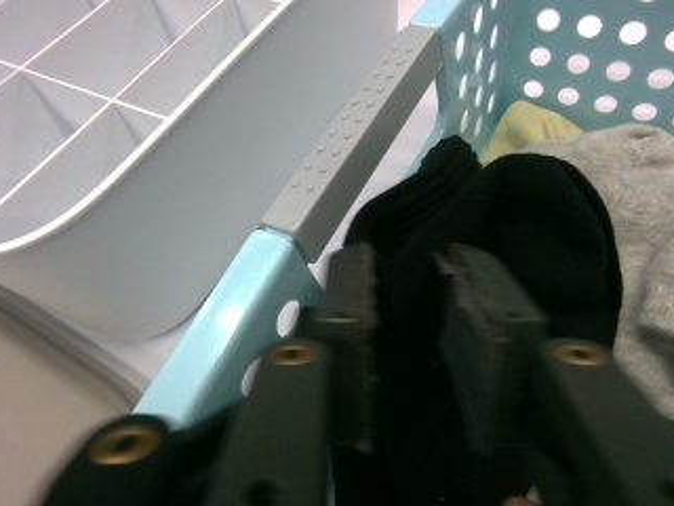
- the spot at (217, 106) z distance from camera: 15.0 centimeters
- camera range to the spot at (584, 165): 15.4 centimeters
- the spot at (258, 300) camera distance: 9.7 centimeters
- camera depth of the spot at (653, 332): 12.5 centimeters
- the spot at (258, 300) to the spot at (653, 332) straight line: 11.2 centimeters
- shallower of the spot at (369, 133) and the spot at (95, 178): the spot at (369, 133)
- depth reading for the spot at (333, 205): 11.1 centimeters
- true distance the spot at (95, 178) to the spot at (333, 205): 12.5 centimeters
